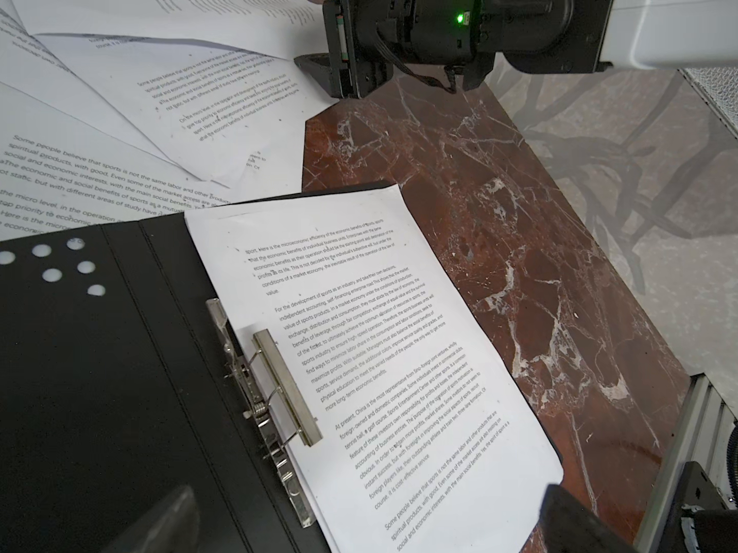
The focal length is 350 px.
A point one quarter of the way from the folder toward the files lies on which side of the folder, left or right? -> right
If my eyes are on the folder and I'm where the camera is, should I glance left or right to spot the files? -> right
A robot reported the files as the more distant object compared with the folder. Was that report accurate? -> yes
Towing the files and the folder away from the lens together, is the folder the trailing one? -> yes
